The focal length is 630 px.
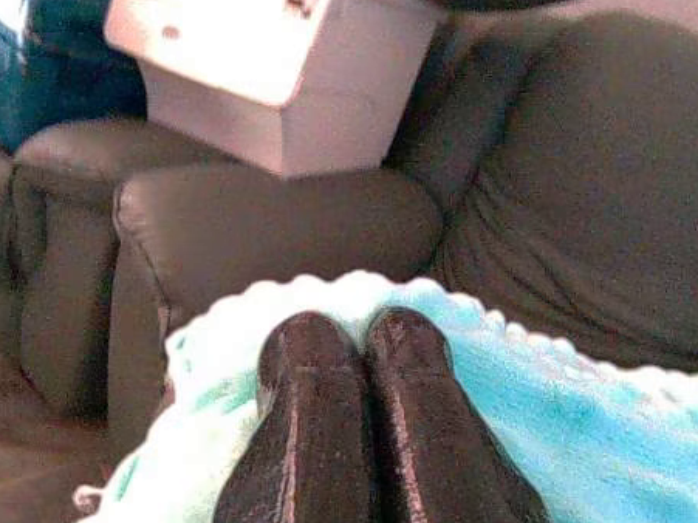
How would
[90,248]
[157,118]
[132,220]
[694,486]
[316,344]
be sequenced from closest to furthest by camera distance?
1. [316,344]
2. [694,486]
3. [132,220]
4. [90,248]
5. [157,118]

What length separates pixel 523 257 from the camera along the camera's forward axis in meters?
1.003

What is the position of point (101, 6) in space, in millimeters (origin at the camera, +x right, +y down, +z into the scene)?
(-382, -392, 979)

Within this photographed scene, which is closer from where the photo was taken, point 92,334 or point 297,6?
point 297,6

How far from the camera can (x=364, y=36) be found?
93.7 cm

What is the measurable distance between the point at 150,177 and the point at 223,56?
0.198m

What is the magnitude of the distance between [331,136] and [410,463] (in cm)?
95.7

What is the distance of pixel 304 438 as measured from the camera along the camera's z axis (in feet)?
0.212

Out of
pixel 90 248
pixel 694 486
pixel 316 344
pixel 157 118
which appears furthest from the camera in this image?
pixel 157 118

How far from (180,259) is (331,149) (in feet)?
1.194

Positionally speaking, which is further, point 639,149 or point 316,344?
point 639,149

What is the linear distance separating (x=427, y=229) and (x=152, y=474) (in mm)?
1023

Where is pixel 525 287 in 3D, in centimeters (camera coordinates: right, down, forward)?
(27.2, 4.2, 99.1)

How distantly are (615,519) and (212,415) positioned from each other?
0.066 meters

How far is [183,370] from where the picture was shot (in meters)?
0.125

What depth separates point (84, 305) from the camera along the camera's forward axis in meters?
0.950

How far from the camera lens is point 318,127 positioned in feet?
3.124

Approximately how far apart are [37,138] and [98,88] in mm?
161

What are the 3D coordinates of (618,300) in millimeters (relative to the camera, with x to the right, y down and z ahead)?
(394, 60, 943)

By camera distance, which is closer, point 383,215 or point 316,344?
point 316,344

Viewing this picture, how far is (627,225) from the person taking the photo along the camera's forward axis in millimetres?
944

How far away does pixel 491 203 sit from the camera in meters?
1.064

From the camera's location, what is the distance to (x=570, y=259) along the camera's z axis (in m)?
0.974
